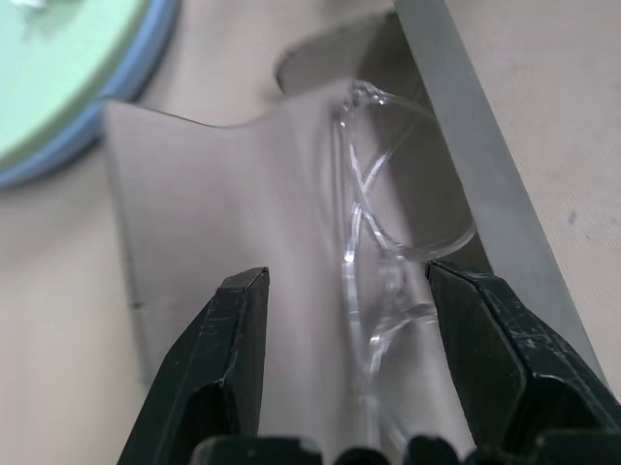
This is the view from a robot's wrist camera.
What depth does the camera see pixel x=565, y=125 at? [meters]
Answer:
0.119 meters
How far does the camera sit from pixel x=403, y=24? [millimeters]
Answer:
110 millimeters
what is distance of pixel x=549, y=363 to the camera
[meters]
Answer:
0.062 meters
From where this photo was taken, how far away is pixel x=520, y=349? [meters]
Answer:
0.064 meters
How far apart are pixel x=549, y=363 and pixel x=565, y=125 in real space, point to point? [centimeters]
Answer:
9.0 centimeters
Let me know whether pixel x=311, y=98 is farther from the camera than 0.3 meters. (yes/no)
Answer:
no
